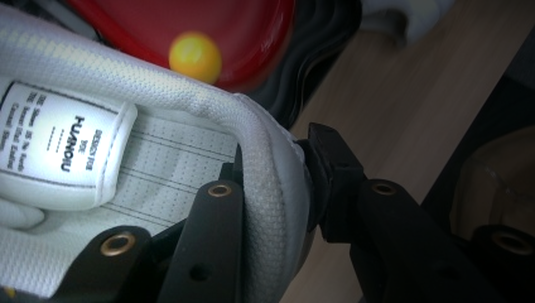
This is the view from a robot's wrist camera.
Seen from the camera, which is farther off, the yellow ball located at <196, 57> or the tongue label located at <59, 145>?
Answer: The yellow ball is deeper.
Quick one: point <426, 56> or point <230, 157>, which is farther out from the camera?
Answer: Point <426, 56> lies farther out.
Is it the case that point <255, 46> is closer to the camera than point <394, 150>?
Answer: Yes.
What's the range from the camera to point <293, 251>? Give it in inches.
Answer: About 3.0 inches from the camera.
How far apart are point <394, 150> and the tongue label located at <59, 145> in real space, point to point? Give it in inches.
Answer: Roughly 18.2 inches in a straight line.
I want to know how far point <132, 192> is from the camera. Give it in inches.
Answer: I'd say 6.0 inches.
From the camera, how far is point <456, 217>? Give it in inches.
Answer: Somewhere near 18.9 inches.
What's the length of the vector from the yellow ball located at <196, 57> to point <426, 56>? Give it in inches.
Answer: 18.4 inches or so.
